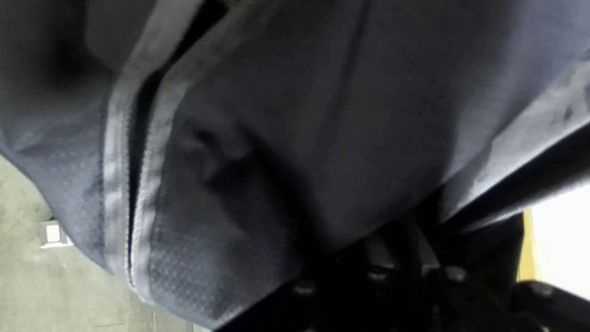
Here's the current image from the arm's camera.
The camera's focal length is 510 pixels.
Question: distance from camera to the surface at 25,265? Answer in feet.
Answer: 5

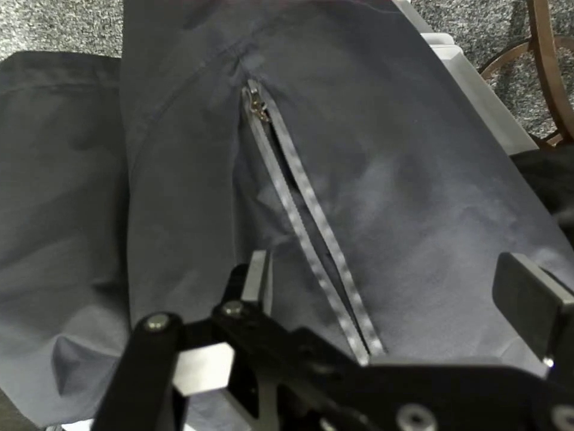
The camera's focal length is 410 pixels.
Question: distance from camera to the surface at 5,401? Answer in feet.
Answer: 6

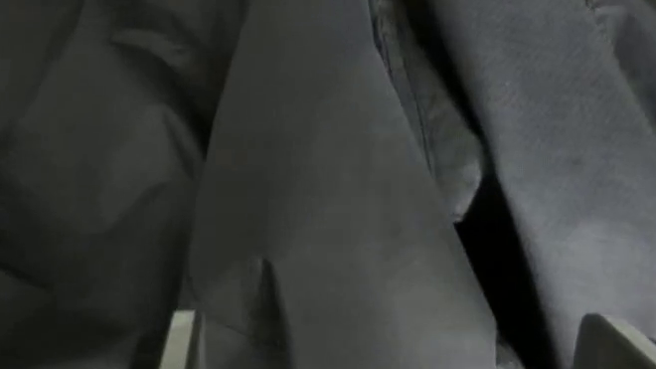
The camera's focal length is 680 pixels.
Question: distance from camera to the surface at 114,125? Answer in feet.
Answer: 1

